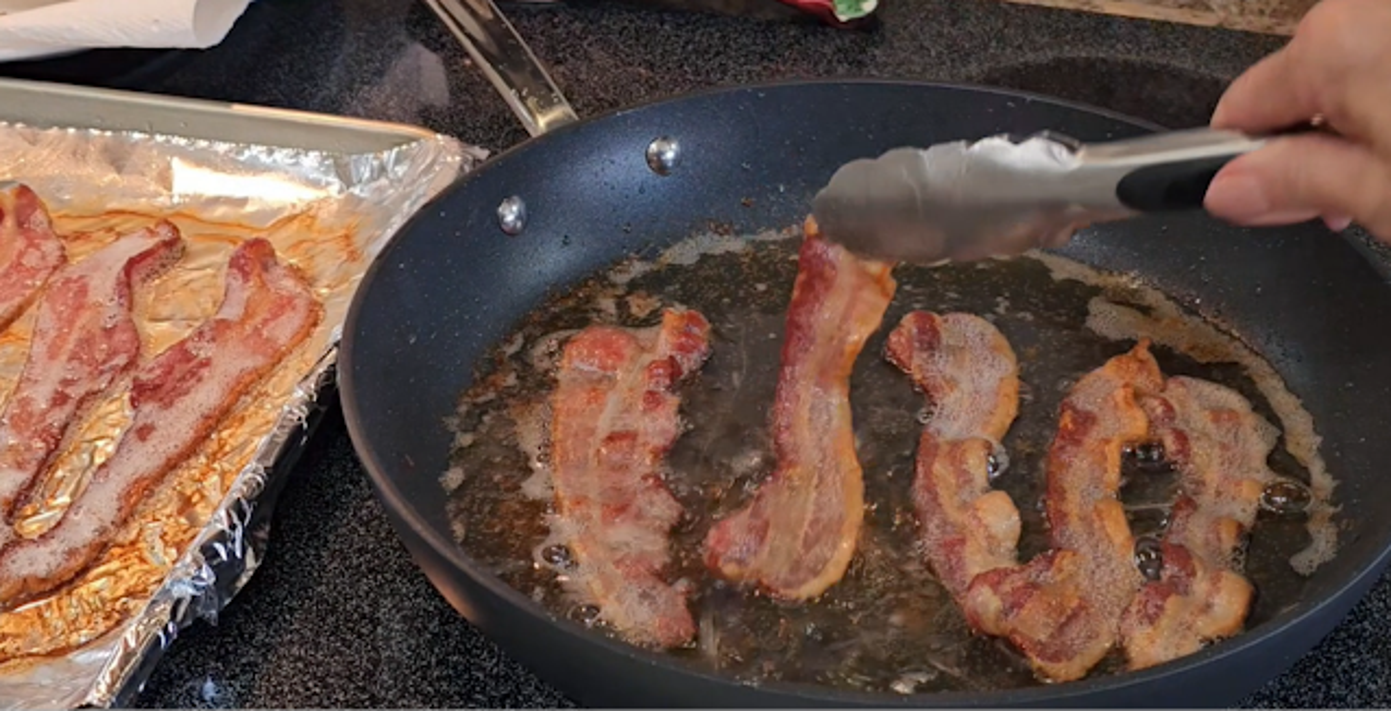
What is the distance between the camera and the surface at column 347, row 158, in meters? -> 0.898 m
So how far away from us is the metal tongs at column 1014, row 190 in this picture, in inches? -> 24.2 in
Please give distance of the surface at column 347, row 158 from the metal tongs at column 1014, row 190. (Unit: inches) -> 15.0 in
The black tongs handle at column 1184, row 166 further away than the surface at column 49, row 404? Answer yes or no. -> No
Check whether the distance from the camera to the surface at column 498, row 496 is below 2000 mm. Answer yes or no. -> Yes
